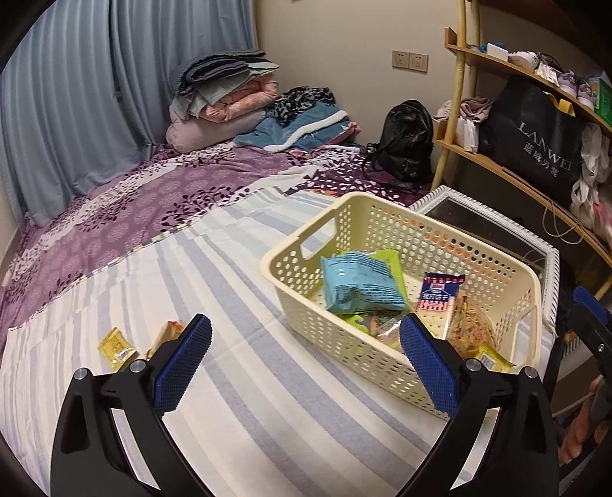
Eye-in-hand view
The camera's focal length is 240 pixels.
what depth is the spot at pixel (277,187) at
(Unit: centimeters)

72.3 centimeters

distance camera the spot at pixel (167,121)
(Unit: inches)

45.1 inches

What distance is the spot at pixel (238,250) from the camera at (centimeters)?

41.0 centimeters

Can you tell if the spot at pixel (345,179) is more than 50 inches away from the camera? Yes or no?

no

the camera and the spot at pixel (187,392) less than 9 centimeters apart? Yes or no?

no

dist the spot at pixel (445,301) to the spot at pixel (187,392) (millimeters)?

310 millimeters

